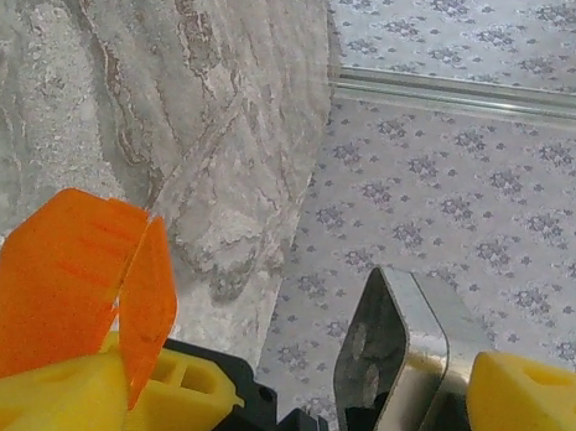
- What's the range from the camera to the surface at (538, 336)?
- 69.4 cm.
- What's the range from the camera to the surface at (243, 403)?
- 15.2 cm.
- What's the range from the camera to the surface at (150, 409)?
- 14.4 cm.
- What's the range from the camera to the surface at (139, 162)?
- 34.6 cm.
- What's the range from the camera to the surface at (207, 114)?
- 42.1 cm.
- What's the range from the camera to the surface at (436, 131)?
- 80.4 cm.
